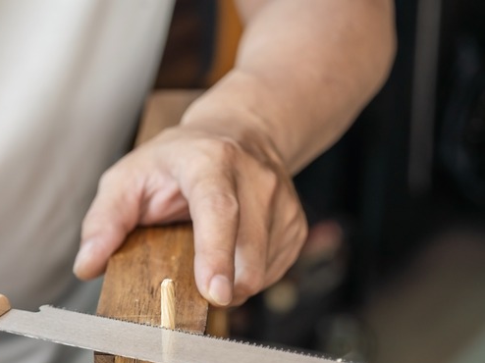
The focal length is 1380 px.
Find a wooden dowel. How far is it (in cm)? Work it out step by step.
Pixel: (168, 304)
Edge pixels: (166, 278), (169, 328)
Apparent span = √((169 − 166)² + (328 − 278)²) = 50 px
Real span ≈ 2.5 cm
Distance from the camera = focal length × real span / apparent span = 1380 × 2.5 / 50 = 69.0 cm
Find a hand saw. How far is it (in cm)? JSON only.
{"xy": [157, 345], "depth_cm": 67.4}
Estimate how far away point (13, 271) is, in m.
0.907
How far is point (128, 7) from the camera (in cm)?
90.5
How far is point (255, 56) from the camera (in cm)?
92.7
